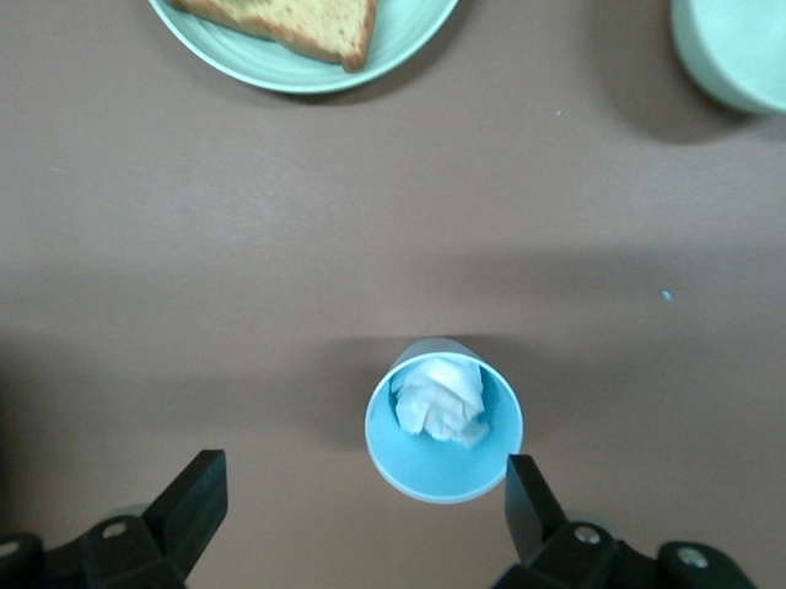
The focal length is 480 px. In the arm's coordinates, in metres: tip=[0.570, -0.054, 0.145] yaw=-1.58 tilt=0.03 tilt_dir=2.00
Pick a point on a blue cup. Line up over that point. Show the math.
Blue cup: at (432, 471)
Going straight down, the gripper lands at: (385, 382)
Gap right in the image ≈ 0.026 m
Gap up in the image ≈ -0.045 m
Image right, in the arm's axes = (cos(yaw), sin(yaw)) = (cos(-1.58), sin(-1.58)) = (-0.009, -1.000)
Image up, in the arm's axes = (-sin(yaw), cos(yaw)) = (1.000, -0.009)
Move = gap right × image right + gap up × image up = 0.026 × (-0.009, -1.000) + (-0.045) × (1.000, -0.009) = (-0.045, -0.026) m
Goal = tip + move = (0.570, -0.054) + (-0.045, -0.026) = (0.525, -0.080) m
Distance to move = √((-0.045)² + (-0.026)²) = 0.052 m
Lined up already (within 0.02 m)? 0.052 ≥ 0.02, so no
